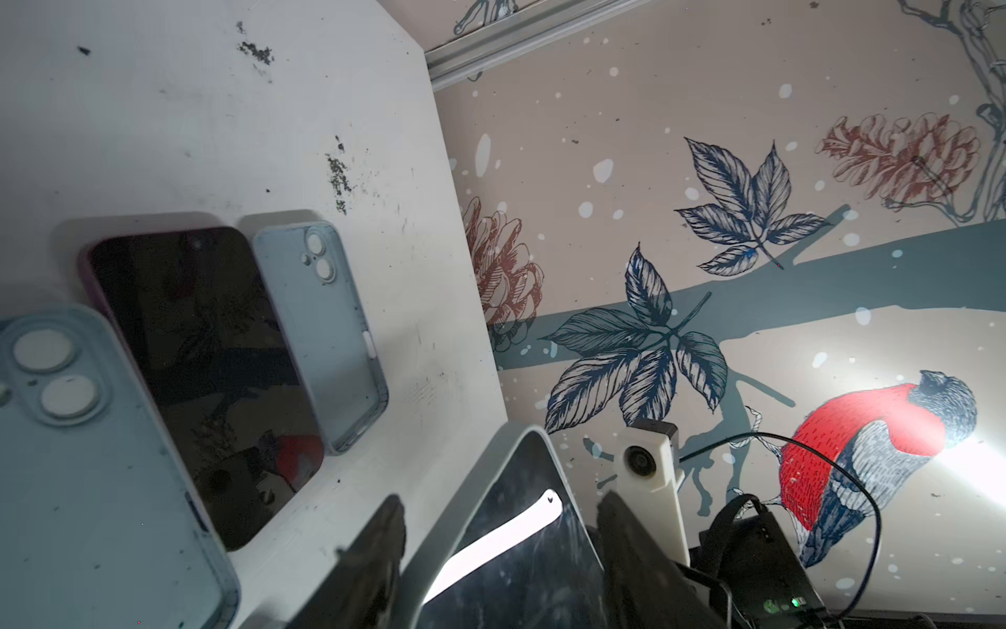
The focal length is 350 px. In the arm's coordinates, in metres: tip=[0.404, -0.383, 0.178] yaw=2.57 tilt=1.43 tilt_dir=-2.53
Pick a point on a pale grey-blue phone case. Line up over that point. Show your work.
Pale grey-blue phone case: at (110, 551)
Where the gripper would land: (445, 516)
Error right in the picture: about 0.000 m
Error up in the picture: about 0.000 m
Picture right, in the arm's axes = (cos(yaw), sin(yaw)) = (cos(2.57), sin(2.57)) = (-0.841, 0.541)
Picture up, in the arm's axes = (-sin(yaw), cos(yaw)) = (-0.541, -0.841)
Move = error right * picture right + error up * picture up = 0.000 * (-0.841, 0.541) + 0.000 * (-0.541, -0.841) = (0.000, 0.000) m
New position = tip + move = (0.404, -0.383) + (0.000, 0.000) = (0.404, -0.383) m
Length of the move = sqrt(0.000^2 + 0.000^2) = 0.000 m
Lined up to begin with (within 0.02 m)? 0.000 < 0.02, so yes
